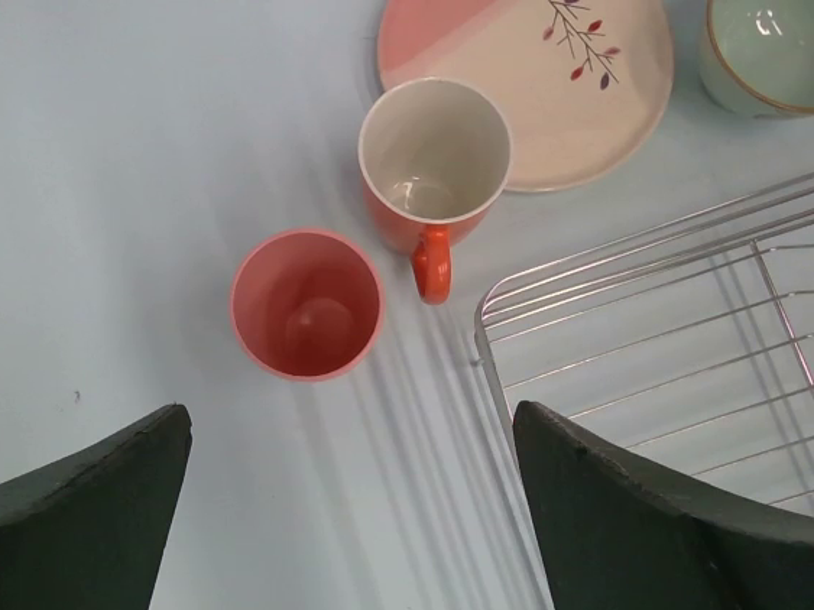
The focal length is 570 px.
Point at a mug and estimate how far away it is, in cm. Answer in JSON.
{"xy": [434, 152], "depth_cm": 36.2}
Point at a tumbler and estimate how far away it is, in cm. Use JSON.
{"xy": [305, 304], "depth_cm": 38.6}
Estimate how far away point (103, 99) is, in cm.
40.9
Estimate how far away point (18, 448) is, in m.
0.38
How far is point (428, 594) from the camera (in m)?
0.36
